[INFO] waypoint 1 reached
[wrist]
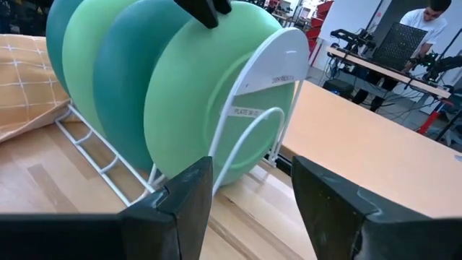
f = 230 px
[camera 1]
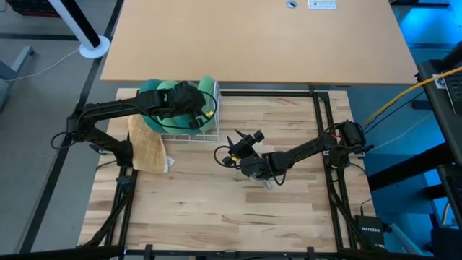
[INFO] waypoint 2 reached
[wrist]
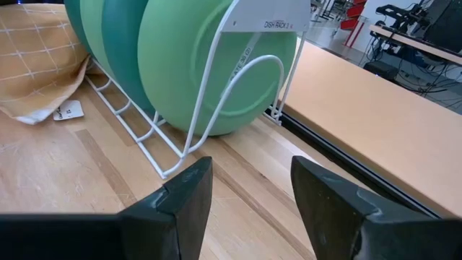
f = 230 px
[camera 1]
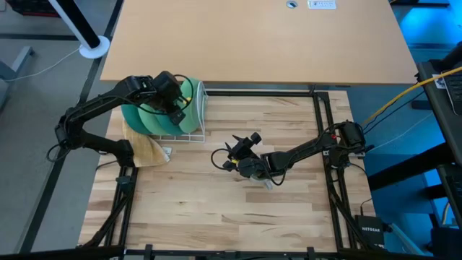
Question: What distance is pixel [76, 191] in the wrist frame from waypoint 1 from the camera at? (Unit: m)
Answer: about 0.28m

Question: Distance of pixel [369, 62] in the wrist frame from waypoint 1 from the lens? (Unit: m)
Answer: about 2.39m

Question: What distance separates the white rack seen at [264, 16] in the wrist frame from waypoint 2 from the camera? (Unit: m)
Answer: about 0.24m

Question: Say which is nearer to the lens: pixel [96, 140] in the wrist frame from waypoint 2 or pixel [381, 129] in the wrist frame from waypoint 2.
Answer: pixel [96, 140] in the wrist frame from waypoint 2

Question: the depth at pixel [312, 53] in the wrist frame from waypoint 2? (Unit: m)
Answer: about 1.01m

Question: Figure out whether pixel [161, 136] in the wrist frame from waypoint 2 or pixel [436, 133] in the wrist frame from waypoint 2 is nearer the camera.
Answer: pixel [161, 136] in the wrist frame from waypoint 2

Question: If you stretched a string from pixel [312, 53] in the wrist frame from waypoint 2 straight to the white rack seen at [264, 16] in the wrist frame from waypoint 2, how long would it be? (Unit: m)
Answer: about 0.86m

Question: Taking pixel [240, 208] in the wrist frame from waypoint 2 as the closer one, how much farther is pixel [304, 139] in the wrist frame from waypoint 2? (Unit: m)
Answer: about 0.16m

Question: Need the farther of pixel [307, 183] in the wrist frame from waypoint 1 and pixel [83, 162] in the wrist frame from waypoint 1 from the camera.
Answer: pixel [83, 162] in the wrist frame from waypoint 1

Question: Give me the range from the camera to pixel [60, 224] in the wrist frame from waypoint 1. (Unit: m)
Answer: about 0.03m

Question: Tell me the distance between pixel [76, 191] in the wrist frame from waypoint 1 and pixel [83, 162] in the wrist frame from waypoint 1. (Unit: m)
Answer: about 0.05m

